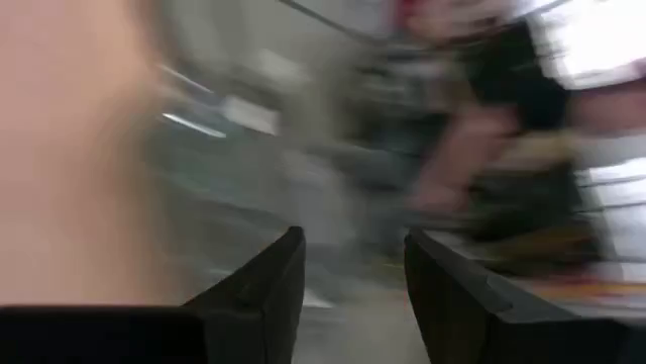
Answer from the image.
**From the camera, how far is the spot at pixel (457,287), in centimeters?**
~7.1 centimeters

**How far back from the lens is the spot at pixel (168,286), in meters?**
~0.375 meters

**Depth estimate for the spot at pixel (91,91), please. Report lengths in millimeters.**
~389 millimeters

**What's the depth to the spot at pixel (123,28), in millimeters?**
~447 millimeters

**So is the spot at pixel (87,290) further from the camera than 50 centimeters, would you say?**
no

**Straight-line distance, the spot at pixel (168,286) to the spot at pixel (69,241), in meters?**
~0.110 meters

